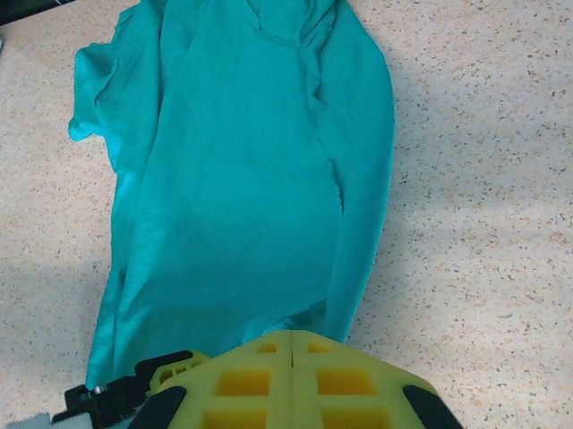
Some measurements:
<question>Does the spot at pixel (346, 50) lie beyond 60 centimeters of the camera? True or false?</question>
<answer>False.</answer>
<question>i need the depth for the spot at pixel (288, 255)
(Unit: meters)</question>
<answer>0.307</answer>
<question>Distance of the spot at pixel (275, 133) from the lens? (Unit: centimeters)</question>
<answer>34.3</answer>
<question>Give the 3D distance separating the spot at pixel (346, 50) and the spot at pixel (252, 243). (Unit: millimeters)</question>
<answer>207</answer>
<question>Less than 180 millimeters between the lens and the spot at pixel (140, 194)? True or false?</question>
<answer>False.</answer>
